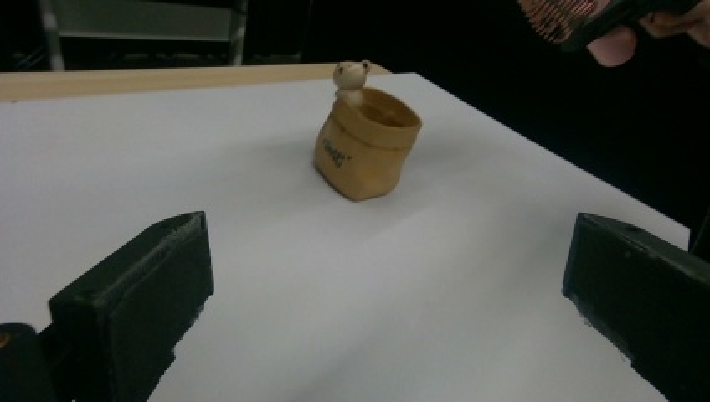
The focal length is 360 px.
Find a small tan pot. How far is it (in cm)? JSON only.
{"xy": [369, 133], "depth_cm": 28.4}
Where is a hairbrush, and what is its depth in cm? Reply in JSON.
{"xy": [570, 20], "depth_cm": 24.4}
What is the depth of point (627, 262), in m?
0.073
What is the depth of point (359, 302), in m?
0.243
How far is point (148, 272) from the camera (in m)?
0.064
